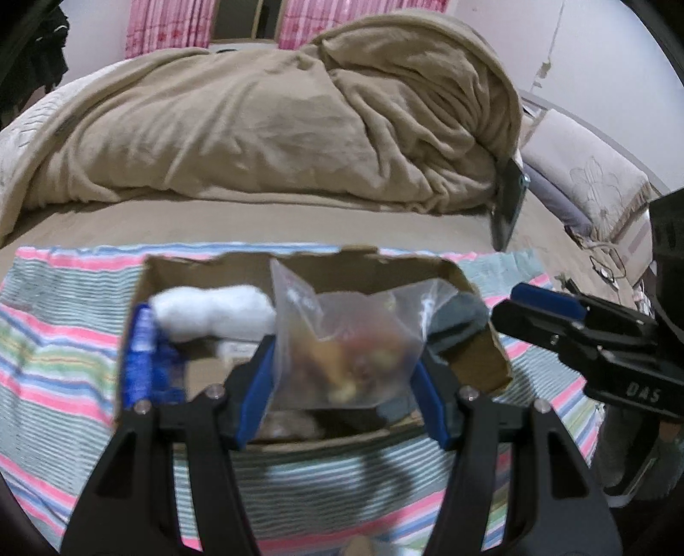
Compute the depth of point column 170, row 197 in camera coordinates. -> 340 mm
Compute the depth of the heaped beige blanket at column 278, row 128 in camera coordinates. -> 325 mm
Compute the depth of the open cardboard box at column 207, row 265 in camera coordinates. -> 169 mm
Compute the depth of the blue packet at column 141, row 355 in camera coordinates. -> 113 mm
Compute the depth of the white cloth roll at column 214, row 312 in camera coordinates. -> 155 mm
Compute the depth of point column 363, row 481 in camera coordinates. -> 141 mm
